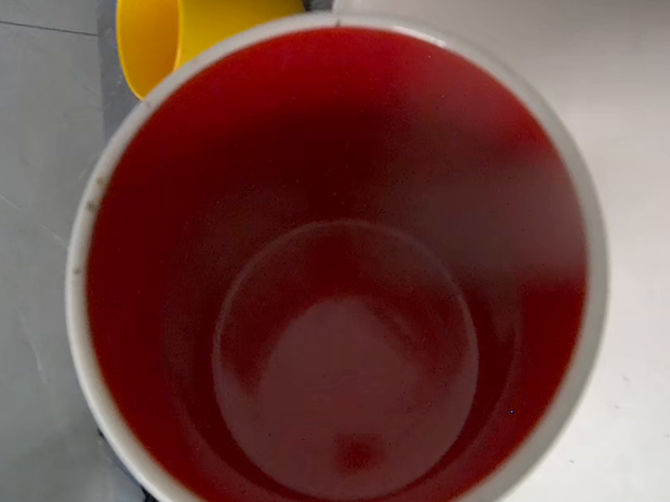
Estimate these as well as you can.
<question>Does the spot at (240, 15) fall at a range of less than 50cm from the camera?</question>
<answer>yes</answer>
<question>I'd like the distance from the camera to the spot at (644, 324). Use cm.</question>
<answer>23.3cm</answer>
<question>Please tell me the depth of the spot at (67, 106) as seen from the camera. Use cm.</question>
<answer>66.3cm</answer>
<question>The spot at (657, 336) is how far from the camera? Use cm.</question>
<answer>22.9cm</answer>
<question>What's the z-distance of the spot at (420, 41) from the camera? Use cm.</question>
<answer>9.3cm</answer>
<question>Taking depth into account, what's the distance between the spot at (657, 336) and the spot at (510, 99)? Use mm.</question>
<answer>183mm</answer>
